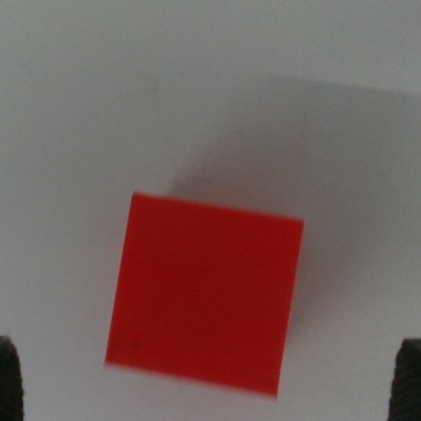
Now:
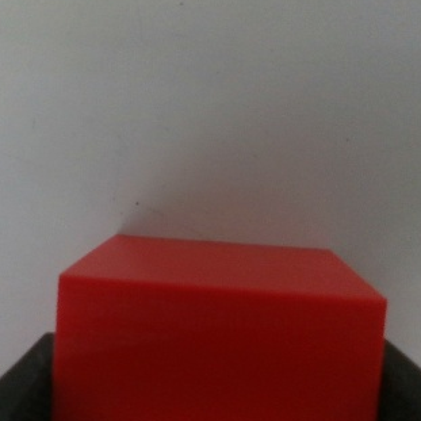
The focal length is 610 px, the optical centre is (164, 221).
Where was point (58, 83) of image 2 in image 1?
out of view
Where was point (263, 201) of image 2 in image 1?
out of view
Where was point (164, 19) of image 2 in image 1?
out of view
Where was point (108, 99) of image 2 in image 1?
out of view
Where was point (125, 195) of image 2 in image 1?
out of view
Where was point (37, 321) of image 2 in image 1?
out of view
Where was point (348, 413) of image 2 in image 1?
on the gripper
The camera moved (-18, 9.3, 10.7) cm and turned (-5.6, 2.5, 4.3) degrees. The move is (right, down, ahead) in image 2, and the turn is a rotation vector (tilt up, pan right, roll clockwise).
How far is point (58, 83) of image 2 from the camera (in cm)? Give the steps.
Match in image 1: out of view, so can't triangulate
Depth ≈ 13.4 cm
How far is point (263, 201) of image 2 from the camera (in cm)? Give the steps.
Match in image 1: out of view, so can't triangulate
Depth ≈ 13.2 cm
